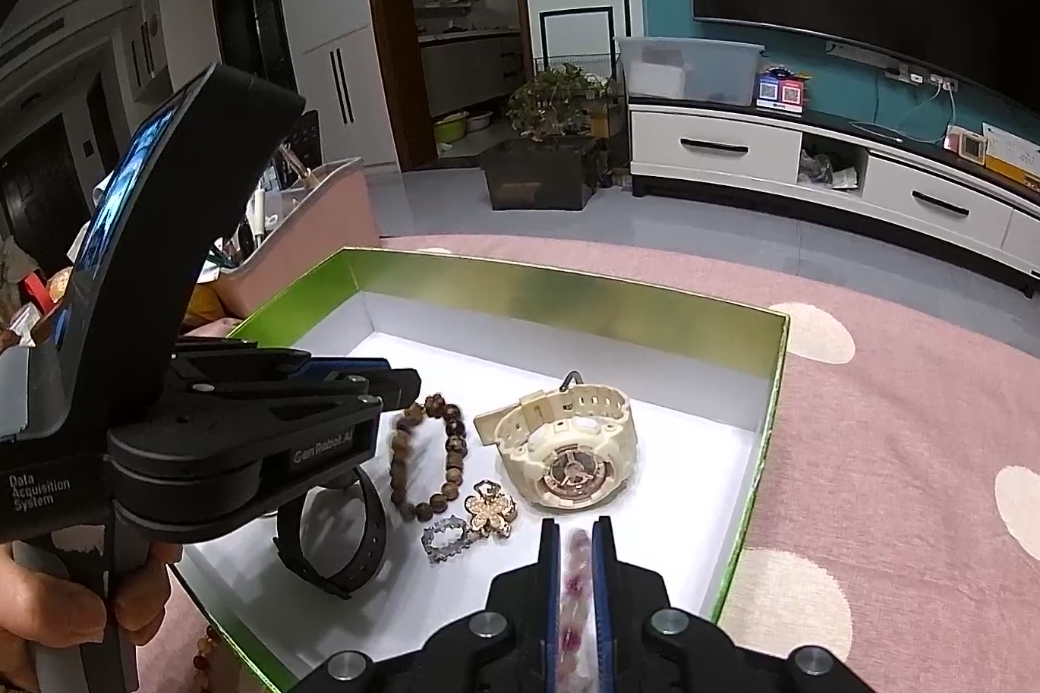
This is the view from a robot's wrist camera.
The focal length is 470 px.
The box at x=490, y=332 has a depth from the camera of 10 inches.
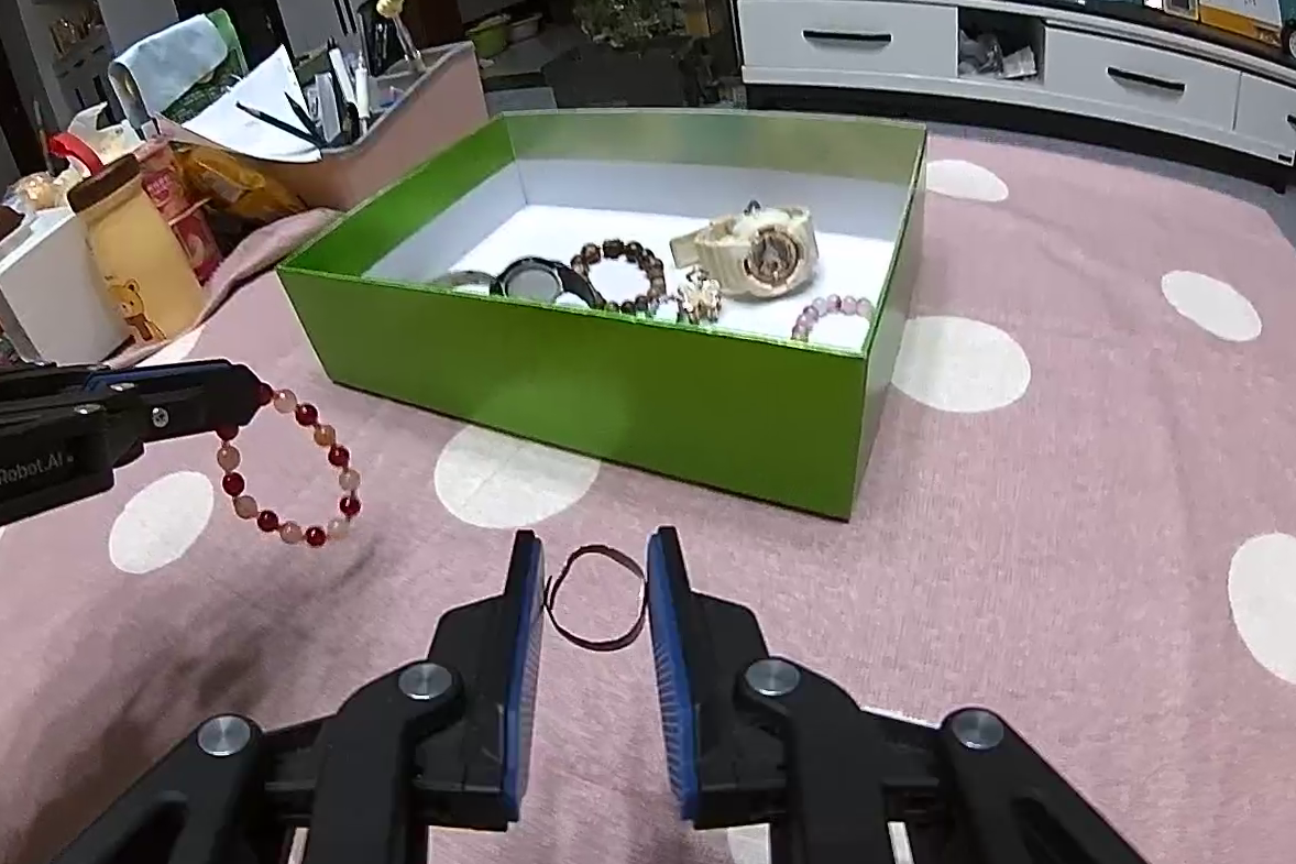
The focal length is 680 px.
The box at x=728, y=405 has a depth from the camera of 8 inches.
